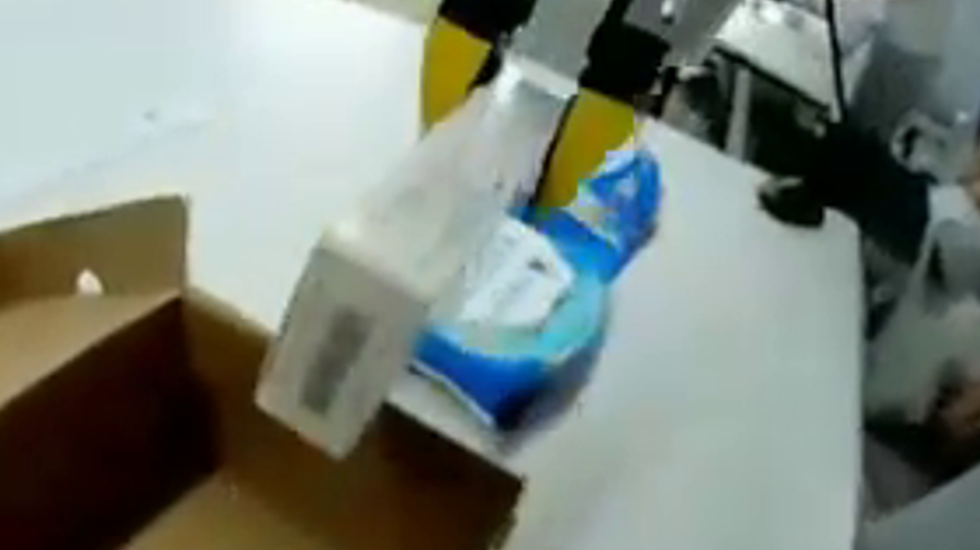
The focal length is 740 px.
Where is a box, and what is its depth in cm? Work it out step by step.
Position in the image: (390, 267)
Edges: (348, 210), (457, 286)
Apparent size = √((457 − 348)² + (286 − 210)²) = 133 px
Physical size ≈ 2.7 cm
Depth = focal length × physical size / apparent size = 740 × 2.7 / 133 = 15.0 cm
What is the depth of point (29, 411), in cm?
23.3
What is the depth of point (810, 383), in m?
0.472
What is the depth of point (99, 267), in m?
0.325
